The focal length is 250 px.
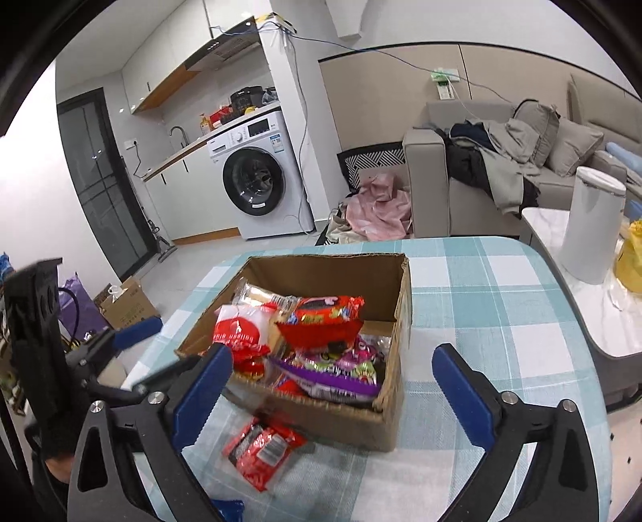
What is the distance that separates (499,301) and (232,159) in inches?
65.53

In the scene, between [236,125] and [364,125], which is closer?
[236,125]

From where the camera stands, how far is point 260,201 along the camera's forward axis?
1549 millimetres

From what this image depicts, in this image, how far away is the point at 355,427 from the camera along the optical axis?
0.445 feet

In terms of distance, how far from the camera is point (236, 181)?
1.521 meters

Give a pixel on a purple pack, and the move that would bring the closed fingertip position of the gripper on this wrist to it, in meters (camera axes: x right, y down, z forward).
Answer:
(333, 374), offset (-0.001, 0.026, 0.026)

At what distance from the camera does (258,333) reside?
0.206 m

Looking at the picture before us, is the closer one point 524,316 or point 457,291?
point 524,316

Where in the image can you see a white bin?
[594, 229]

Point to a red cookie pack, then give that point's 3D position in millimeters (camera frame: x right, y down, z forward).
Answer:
(325, 319), at (-5, 26, 157)

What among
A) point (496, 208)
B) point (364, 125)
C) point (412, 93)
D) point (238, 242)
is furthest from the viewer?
point (238, 242)

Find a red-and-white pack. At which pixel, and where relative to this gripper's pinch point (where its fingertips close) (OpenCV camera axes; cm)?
(241,327), offset (-8.2, 0.6, 7.6)

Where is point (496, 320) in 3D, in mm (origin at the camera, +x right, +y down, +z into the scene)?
(199, 49, 250)

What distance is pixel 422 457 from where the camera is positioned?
16.2 centimetres

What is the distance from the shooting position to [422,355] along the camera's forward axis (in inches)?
9.77

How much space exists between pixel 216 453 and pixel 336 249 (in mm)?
393

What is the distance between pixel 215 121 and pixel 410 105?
163.4 centimetres

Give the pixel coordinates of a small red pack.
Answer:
(261,446)

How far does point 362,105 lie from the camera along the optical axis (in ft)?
4.842

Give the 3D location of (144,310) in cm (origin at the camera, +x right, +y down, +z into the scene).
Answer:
(-116.4, 18.9, 118.3)

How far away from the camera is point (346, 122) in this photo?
5.261 ft

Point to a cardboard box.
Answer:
[395,305]

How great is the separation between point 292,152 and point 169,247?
191.6cm
